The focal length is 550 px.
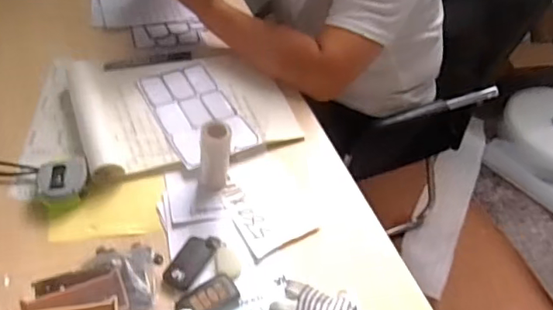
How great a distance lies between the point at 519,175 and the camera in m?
1.81

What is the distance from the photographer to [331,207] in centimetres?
74.6

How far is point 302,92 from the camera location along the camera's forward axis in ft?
2.89

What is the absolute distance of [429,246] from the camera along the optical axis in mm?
1620

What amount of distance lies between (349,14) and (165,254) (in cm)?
50.2

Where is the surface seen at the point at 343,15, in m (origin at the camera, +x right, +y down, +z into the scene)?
(0.112, -0.233, 0.916)

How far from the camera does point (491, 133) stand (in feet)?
6.35

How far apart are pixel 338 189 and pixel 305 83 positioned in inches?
7.93

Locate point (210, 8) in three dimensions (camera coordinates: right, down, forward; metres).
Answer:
(-0.106, -0.236, 0.866)

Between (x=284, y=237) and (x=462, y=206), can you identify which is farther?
(x=462, y=206)

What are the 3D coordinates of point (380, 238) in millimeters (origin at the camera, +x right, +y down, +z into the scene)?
(136, 109, 727)

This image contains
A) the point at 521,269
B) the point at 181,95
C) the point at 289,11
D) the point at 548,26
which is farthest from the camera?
the point at 548,26

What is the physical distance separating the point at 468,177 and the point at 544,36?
687mm

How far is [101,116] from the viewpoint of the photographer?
0.78 meters

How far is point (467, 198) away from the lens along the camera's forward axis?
171.0cm

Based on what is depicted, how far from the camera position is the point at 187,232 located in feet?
2.28

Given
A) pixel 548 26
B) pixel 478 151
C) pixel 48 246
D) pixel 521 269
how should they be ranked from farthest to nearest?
pixel 548 26 → pixel 478 151 → pixel 521 269 → pixel 48 246

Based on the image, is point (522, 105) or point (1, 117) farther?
point (522, 105)

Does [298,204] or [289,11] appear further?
[289,11]

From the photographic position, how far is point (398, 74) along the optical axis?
3.576 ft

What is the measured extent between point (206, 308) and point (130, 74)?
405 millimetres

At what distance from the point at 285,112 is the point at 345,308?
0.34m

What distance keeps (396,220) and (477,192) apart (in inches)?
12.67
